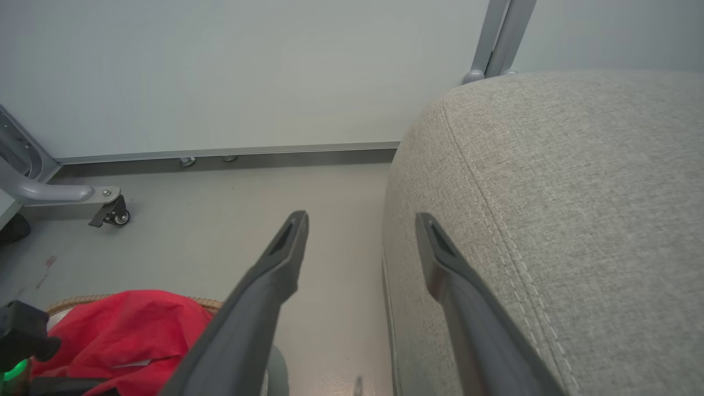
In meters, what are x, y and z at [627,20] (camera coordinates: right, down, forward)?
(0.483, -0.311, 0.435)

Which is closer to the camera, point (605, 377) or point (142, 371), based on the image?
point (605, 377)

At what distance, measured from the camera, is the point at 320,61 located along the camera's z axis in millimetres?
483

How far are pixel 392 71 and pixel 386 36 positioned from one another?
0.063m

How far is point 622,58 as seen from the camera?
48.3cm

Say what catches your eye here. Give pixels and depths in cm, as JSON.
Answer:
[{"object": "clothing", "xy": [121, 330], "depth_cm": 26.4}, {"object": "caster", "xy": [113, 212], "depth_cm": 53.8}, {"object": "seat", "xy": [577, 192], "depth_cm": 14.7}]

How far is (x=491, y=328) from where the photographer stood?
0.203 ft

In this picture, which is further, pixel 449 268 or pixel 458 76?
pixel 458 76

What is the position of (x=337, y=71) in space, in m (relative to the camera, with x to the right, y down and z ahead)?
(-0.024, -0.234, 0.498)

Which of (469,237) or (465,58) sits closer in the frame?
(469,237)

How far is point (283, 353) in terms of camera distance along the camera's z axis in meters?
0.399

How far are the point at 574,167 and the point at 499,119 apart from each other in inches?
2.66

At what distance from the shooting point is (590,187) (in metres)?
0.146

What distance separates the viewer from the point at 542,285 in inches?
5.06

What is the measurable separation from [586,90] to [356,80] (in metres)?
0.377

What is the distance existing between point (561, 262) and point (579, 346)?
0.038 m

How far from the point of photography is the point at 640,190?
0.450ft

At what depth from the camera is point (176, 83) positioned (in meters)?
0.499
